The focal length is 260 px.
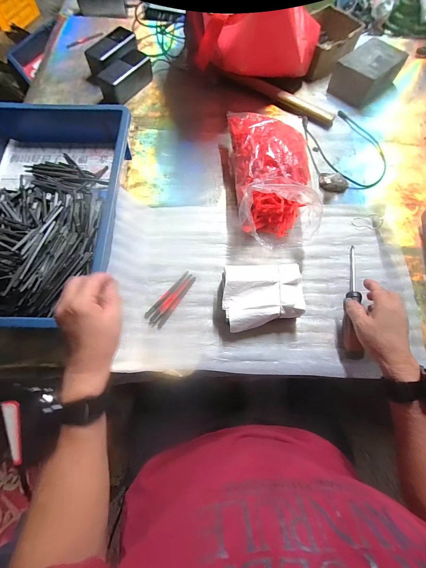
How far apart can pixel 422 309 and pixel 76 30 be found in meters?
1.05

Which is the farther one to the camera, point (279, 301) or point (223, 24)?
point (223, 24)

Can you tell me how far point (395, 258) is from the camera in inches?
18.51

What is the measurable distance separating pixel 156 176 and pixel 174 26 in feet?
1.68

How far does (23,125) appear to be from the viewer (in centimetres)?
54.0

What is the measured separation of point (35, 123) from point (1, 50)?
114.8 cm

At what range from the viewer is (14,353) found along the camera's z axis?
0.41 meters

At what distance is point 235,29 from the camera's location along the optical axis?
466 mm

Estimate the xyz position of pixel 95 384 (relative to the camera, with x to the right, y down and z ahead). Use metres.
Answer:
(-0.122, 0.104, 0.271)

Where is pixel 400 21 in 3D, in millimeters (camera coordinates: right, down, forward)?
(553, -773, 770)

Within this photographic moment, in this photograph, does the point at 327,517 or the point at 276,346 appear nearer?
the point at 327,517

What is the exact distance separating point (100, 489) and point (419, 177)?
2.487 feet

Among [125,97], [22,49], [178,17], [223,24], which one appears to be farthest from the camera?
[22,49]

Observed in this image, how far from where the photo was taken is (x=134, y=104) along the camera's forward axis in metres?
0.61

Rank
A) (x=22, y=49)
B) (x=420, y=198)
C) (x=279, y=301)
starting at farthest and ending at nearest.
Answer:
(x=22, y=49) → (x=420, y=198) → (x=279, y=301)

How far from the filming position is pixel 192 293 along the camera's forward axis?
1.458 ft

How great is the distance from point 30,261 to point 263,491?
15.98 inches

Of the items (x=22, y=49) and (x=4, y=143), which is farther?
(x=22, y=49)

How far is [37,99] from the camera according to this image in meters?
0.61

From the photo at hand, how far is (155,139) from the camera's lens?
1.887 ft

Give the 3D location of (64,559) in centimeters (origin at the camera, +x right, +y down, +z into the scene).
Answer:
(-13.1, 24.3, 23.0)

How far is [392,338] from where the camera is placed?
13.30 inches

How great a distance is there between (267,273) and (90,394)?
0.997ft
